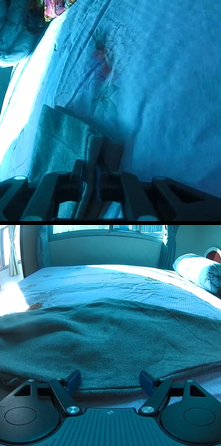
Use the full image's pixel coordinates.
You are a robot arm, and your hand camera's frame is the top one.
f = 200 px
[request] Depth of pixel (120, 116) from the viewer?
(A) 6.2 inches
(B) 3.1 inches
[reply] A
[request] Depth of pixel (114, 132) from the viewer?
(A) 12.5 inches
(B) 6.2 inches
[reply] B
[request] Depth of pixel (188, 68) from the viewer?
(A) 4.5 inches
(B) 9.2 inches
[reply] A
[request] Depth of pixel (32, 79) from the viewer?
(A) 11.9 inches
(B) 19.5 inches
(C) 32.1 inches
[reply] B
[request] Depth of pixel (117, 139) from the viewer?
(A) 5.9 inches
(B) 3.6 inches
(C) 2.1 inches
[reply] A
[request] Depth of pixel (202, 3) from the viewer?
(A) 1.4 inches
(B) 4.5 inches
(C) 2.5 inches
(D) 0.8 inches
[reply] B
